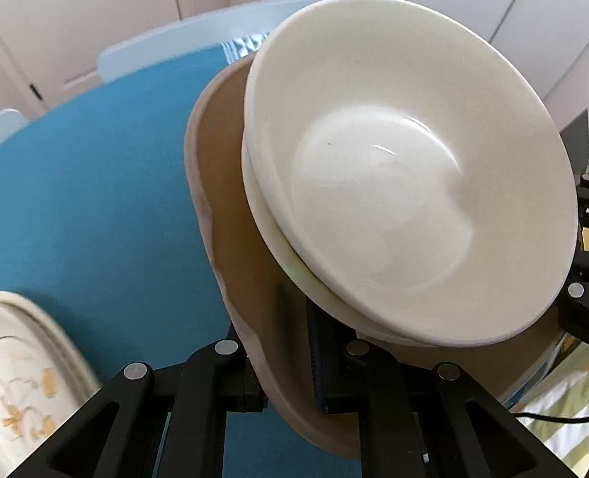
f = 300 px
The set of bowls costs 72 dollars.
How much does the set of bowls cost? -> The set of bowls costs 72 dollars.
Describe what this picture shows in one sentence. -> A black gripper is at a tilted brown bowl with cream bowls stacked inside it, above a blue surface, with part of a patterned white dish at the lower left.
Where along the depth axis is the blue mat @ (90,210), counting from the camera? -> Approximately 17.0 cm.
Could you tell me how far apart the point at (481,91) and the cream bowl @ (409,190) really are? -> roughly 5.6 cm
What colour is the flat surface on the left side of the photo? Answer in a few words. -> Blue
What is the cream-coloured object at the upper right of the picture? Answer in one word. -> Bowl
